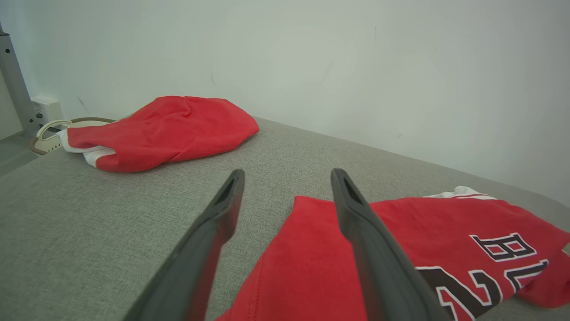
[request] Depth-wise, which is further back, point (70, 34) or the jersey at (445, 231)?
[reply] point (70, 34)
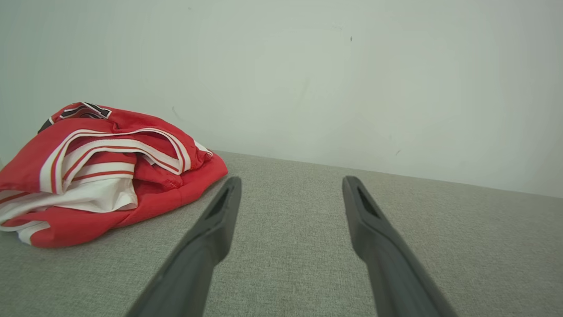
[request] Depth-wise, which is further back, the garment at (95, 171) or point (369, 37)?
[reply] point (369, 37)
